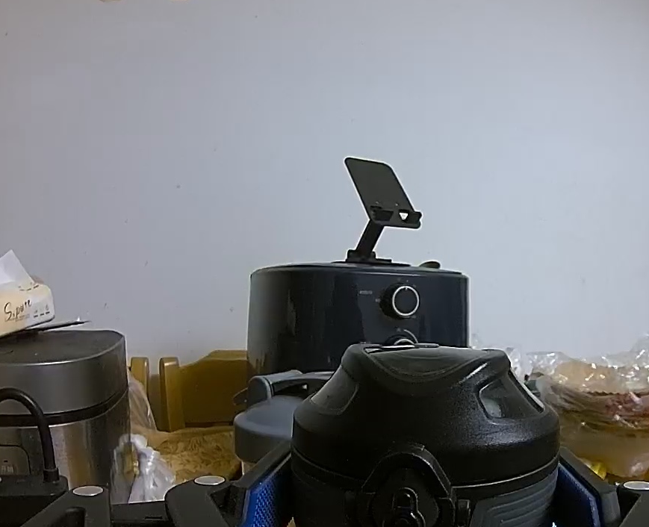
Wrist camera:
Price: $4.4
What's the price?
The price is $4.4.

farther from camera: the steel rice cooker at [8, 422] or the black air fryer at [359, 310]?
The black air fryer

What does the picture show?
A gripper is around a black lidded container, with a dark appliance topped by a phone stand, a steel appliance and plastic bags behind it against a plain pale wall.

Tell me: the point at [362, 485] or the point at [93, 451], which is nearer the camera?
The point at [362, 485]

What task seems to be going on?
The gripper seems to be grasping or about to grasp a black lidded container.

